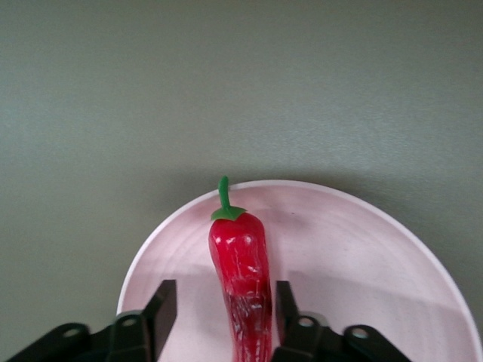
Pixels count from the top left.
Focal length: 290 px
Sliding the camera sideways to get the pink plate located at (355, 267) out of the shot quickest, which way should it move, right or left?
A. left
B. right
A

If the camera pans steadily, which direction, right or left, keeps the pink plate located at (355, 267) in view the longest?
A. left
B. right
B

